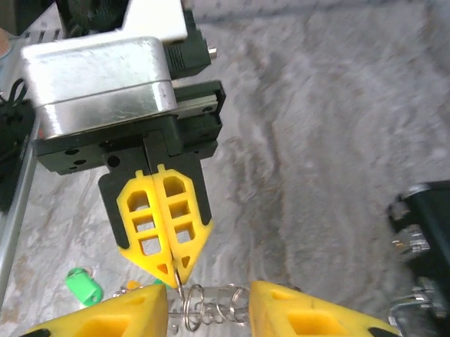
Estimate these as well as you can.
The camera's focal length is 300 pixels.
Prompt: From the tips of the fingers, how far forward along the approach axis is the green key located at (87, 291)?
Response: 16 centimeters

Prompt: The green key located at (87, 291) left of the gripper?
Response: yes

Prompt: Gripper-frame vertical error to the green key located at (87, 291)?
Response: down by 16 centimeters

